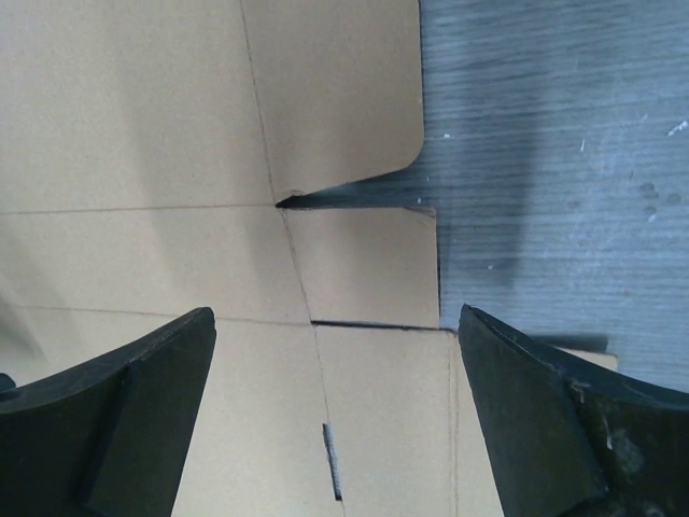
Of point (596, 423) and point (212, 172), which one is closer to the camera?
point (596, 423)

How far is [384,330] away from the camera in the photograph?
0.19m

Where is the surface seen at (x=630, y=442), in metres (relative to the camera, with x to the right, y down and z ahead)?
(0.043, 0.026, 0.062)

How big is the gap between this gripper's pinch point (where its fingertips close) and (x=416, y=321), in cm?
4.7

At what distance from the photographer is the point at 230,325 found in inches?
8.31

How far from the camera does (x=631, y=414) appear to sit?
0.201ft

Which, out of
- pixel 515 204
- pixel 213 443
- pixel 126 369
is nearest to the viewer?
pixel 126 369

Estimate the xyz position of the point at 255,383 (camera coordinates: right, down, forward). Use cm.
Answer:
(-4.4, 6.4, 22.3)

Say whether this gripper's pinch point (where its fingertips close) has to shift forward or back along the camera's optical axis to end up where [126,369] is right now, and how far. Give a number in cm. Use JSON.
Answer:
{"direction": "back", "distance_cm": 5.8}

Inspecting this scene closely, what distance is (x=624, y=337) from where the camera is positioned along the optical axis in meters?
0.16

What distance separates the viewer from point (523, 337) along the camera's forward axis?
110mm

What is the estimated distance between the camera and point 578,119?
0.13 metres

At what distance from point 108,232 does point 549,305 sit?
0.20 meters

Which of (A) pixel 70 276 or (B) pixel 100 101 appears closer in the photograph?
(B) pixel 100 101

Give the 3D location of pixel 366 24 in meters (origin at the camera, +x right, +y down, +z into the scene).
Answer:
(0.009, -0.079, 0.138)

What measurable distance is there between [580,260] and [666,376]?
60 millimetres

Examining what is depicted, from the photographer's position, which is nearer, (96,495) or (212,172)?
(96,495)

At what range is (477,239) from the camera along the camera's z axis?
15.9 cm

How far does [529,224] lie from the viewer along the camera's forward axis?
151mm

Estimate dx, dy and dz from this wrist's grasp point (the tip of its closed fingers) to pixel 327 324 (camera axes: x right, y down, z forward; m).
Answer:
(-0.003, 0.010, 0.045)

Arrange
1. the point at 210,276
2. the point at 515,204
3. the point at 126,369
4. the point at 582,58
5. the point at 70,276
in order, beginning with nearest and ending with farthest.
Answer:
the point at 126,369
the point at 582,58
the point at 515,204
the point at 210,276
the point at 70,276

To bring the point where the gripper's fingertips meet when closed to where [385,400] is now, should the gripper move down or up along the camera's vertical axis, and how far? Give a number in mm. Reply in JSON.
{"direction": "down", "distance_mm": 48}

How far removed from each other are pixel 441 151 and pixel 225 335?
0.14 meters

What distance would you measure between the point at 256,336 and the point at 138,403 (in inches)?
4.48

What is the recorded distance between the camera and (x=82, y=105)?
18.1cm

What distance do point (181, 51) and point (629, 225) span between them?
17.3 cm
